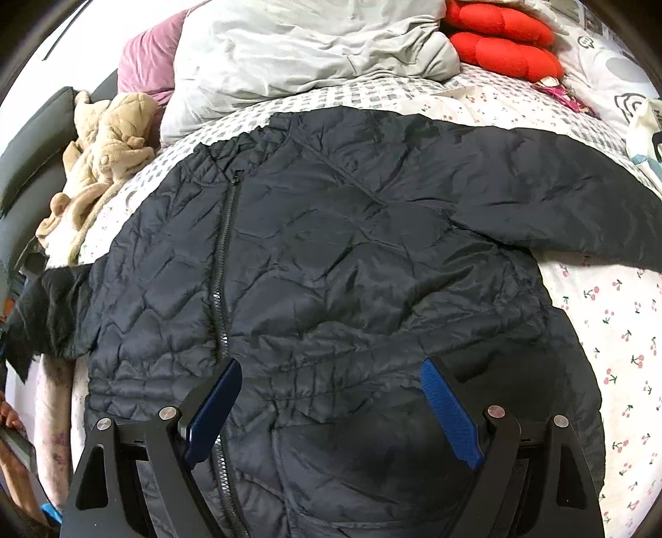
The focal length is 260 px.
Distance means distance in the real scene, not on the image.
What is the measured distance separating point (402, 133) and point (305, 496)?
370 mm

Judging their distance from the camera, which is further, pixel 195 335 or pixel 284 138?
pixel 284 138

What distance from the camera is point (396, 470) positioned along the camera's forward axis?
12.9cm

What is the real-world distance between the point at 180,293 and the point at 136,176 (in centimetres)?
46.6

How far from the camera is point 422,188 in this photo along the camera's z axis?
0.741 ft

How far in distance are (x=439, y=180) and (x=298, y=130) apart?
0.208m

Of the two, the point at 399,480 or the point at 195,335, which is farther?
the point at 195,335

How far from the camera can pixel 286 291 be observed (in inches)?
8.39

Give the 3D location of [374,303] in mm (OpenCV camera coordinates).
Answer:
(32, 10, 191)

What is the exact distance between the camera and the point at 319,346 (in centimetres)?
18.7

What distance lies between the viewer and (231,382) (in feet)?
0.301

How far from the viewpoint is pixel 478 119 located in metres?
0.278

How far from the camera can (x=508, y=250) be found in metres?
0.184

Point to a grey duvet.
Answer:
(310, 49)

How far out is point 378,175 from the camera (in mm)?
250

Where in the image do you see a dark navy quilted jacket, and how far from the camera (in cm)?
(331, 269), 21.2 cm

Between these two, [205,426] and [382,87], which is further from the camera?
[382,87]

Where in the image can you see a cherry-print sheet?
(612, 331)

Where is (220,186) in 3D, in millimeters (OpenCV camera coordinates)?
(-153, -140, 305)

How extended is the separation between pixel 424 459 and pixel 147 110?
87.9cm
